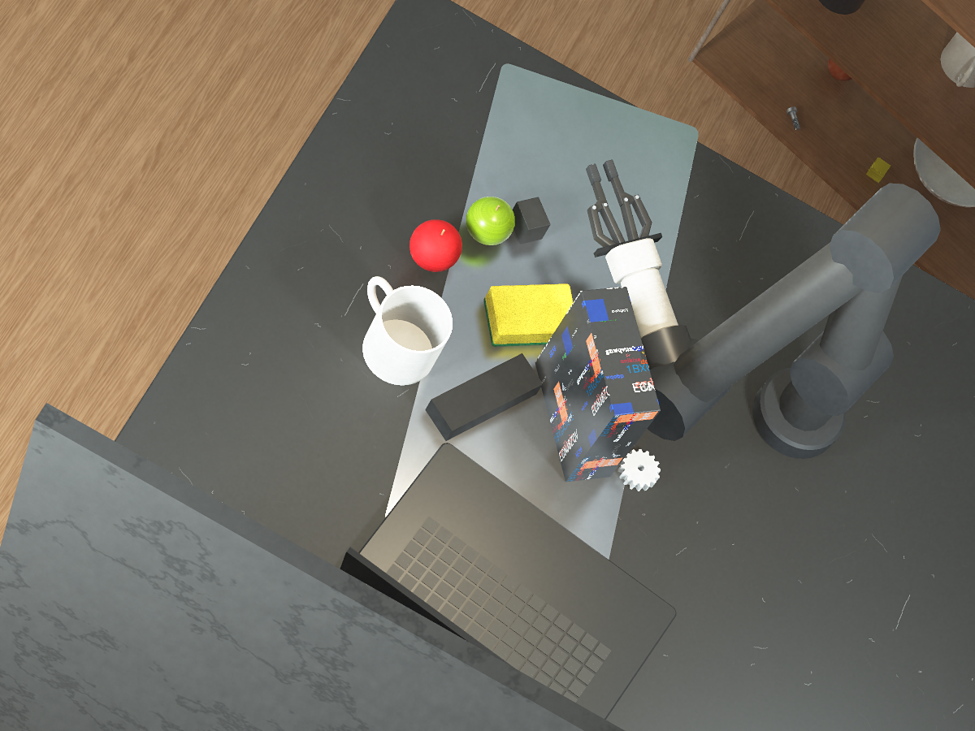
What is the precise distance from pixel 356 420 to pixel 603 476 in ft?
1.003

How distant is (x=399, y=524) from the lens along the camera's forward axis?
3.092 meters

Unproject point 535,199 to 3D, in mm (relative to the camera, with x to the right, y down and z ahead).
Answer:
(60, -206, 3303)

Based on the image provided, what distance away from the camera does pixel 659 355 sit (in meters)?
3.169

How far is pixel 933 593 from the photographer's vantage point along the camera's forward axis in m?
3.255

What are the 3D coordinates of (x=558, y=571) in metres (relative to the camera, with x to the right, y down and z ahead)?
(0.083, 0.241, 3.120)

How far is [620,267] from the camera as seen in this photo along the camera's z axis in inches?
126.00

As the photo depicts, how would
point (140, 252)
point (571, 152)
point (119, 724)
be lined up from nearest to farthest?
point (119, 724), point (571, 152), point (140, 252)

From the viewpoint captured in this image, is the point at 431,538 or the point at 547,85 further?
the point at 547,85

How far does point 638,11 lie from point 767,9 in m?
0.243

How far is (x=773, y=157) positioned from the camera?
15.199 ft

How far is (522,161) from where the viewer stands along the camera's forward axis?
337.0 cm

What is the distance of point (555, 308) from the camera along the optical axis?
127.83 inches

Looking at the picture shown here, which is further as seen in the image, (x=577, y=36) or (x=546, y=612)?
(x=577, y=36)

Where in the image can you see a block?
(483, 396)

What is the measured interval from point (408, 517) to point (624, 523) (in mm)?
270

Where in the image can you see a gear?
[638, 476]

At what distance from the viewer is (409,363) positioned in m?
3.133

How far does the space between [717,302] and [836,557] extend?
359mm
